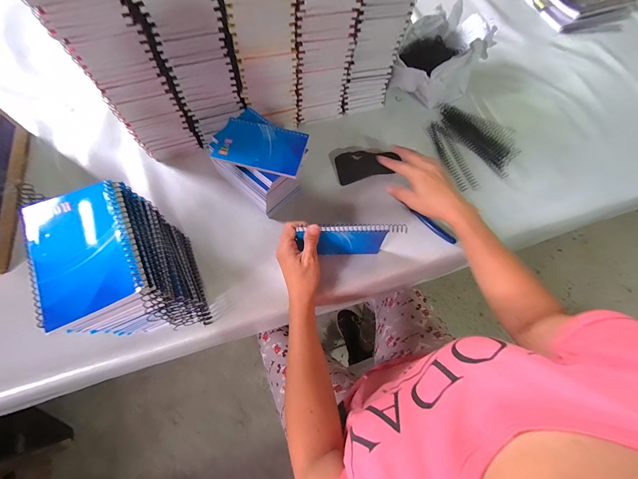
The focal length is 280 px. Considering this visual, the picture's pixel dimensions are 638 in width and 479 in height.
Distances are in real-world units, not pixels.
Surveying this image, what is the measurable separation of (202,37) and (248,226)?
26.9 centimetres

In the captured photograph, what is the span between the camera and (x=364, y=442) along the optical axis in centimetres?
25.7

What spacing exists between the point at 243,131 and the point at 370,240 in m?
0.258

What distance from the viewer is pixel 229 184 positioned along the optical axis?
498mm

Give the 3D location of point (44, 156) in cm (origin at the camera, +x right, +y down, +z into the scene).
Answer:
(-49.6, -15.1, 50.0)

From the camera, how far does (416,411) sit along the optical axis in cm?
26.1

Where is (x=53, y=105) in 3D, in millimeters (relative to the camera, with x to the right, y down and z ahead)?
(-524, -264, 546)

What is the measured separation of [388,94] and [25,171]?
698 millimetres

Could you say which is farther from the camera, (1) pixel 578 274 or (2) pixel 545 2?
(1) pixel 578 274

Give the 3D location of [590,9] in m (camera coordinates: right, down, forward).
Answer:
(0.691, -0.586, 0.705)

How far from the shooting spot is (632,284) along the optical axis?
1.282 meters

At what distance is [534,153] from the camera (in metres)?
0.538

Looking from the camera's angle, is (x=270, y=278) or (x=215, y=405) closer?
(x=270, y=278)

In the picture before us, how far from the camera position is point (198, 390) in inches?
41.36

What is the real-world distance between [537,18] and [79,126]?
1.104 m

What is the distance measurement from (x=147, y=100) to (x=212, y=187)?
0.509ft

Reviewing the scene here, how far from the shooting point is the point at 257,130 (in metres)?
0.432

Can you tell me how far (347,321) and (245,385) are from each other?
1.503ft

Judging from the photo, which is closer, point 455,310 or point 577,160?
point 577,160

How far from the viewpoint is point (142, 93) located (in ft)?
1.320

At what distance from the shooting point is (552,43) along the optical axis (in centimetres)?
67.6

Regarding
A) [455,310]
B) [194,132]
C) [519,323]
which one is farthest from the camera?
[455,310]

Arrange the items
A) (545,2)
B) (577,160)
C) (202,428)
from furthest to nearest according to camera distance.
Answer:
(202,428)
(545,2)
(577,160)
